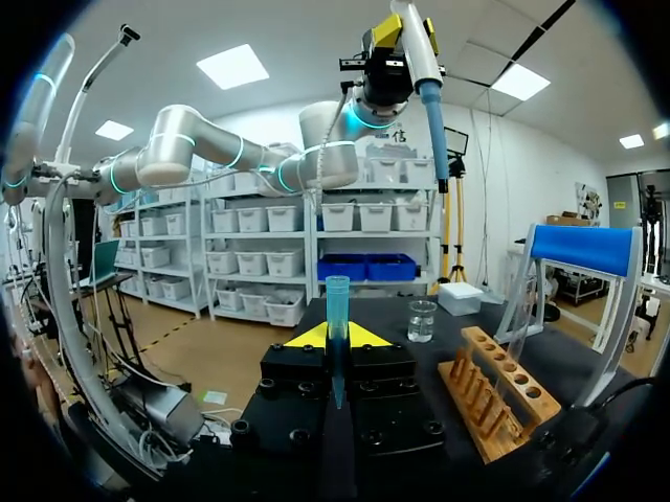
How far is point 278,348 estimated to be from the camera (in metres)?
0.113

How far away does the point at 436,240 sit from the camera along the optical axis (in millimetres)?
2272

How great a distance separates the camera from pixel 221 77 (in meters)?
1.561

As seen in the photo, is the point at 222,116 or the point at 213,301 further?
the point at 222,116

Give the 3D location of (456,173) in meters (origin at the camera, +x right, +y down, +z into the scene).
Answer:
(1.132, -0.688, 1.841)

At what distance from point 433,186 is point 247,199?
2.007 metres

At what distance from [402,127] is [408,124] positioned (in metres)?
0.089

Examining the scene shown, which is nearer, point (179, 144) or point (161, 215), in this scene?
point (179, 144)

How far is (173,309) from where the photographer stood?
2.215m

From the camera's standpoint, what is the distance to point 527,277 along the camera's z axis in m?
0.340

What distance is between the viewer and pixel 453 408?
0.736 feet

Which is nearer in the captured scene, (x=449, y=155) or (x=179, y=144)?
(x=179, y=144)

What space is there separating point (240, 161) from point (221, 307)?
2118 millimetres

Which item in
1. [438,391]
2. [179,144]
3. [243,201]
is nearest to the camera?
[438,391]

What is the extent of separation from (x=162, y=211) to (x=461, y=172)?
3927 mm

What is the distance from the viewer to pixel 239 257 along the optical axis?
6.567ft

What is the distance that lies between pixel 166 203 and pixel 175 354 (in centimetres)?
177.1

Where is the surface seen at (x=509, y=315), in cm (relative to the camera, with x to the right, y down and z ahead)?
(37.1, 15.5, 35.9)

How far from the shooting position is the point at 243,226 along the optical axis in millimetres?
2030

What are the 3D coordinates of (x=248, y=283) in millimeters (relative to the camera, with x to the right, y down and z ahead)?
(-1028, 448, 2325)

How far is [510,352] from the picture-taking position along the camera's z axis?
194 millimetres

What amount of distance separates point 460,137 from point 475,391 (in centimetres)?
190.4

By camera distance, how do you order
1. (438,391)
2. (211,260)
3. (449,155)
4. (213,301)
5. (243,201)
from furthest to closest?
(243,201), (213,301), (211,260), (449,155), (438,391)
